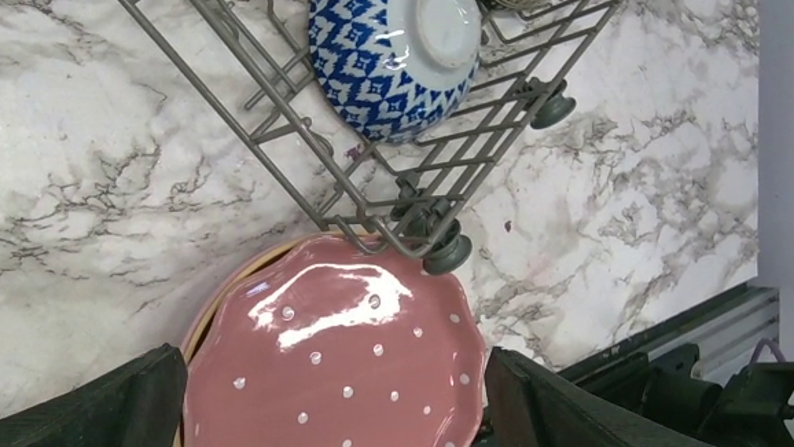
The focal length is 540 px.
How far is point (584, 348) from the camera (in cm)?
50.4
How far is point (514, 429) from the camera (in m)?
0.128
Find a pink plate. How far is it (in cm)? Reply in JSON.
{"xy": [334, 398], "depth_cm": 32.0}
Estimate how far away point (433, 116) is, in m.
0.328
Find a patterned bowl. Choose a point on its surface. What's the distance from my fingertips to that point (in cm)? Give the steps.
Where the fingertips would meet: pixel (334, 362), depth ≈ 14.9 cm
Patterned bowl: pixel (392, 19), depth ≈ 28.8 cm
Forward = object depth - fingertip depth = 28.8 - 14.9 = 13.9 cm
Right of the fingertips ≈ 2.5 cm
Down from the fingertips ≈ -16.6 cm
Total distance = √(forward² + right² + down²) = √(13.9² + 2.5² + (-16.6)²) = 21.8 cm
